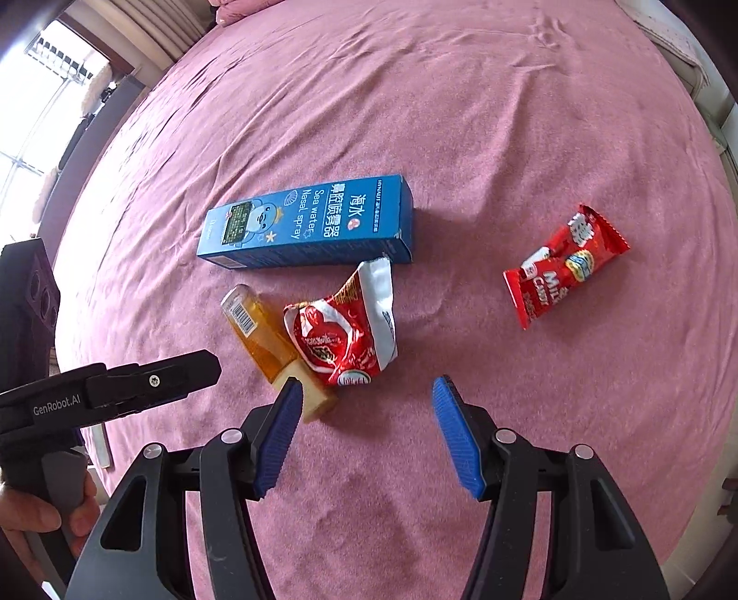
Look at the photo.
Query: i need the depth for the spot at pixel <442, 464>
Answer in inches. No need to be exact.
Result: 6 inches
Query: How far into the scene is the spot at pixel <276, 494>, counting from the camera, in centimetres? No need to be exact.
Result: 19 centimetres
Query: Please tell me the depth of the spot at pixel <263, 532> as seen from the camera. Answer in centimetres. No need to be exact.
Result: 18 centimetres
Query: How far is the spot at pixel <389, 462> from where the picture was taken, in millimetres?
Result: 171 millimetres
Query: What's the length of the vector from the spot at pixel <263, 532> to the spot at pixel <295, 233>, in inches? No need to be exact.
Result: 10 inches
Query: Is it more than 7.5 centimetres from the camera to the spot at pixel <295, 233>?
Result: Yes
